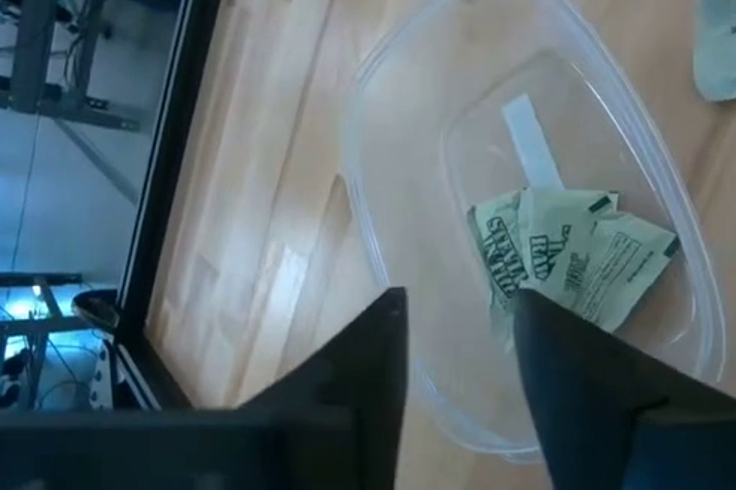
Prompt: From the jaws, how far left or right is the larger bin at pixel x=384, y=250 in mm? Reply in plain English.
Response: I need to move sideways to line up with the larger bin at pixel x=384, y=250, and the move is 27 mm left.

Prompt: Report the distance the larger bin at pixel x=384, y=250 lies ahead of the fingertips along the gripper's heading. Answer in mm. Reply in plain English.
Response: Projected onto the approach axis, the distance from the fingertips to the larger bin at pixel x=384, y=250 comes to 117 mm.

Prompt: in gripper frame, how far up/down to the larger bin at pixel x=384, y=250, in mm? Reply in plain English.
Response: In the tool frame, the vertical correction needed to align with the larger bin at pixel x=384, y=250 is 36 mm down.

